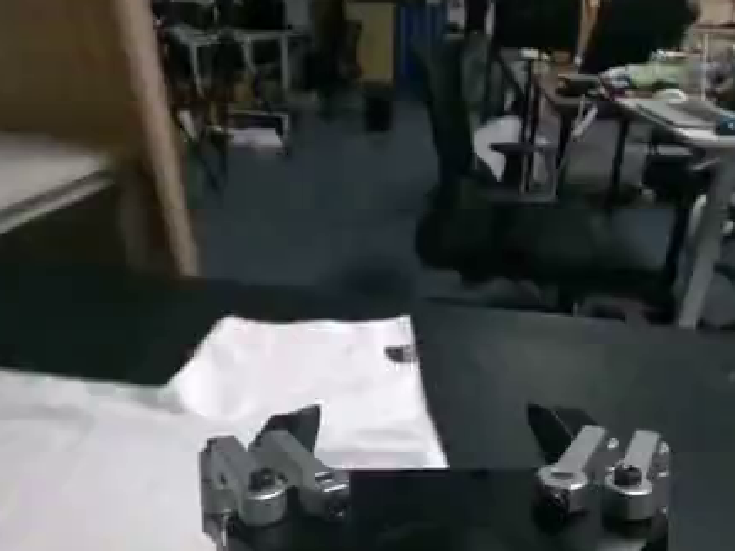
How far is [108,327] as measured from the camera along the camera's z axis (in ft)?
1.750

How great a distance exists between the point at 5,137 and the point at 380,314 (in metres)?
1.220

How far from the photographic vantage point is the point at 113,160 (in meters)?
1.164

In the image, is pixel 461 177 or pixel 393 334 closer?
pixel 393 334

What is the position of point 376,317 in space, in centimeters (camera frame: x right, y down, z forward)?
(1.0, 4.1, 54.0)

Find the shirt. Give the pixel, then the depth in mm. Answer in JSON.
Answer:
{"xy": [61, 472], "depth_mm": 365}

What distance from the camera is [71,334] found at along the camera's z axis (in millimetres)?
522

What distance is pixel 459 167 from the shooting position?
1552mm

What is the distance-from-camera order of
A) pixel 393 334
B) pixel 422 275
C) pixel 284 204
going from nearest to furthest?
pixel 393 334, pixel 422 275, pixel 284 204

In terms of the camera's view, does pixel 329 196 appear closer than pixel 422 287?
No

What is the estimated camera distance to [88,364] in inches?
18.86

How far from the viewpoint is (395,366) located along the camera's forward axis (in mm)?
466

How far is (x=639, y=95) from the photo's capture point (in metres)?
1.930

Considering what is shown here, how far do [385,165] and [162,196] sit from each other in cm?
315.6

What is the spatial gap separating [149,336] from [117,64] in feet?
3.824

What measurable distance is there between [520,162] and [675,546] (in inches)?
67.55

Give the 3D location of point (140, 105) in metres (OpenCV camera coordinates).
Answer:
(-0.419, -0.315, 1.044)

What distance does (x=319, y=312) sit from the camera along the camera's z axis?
55.3cm
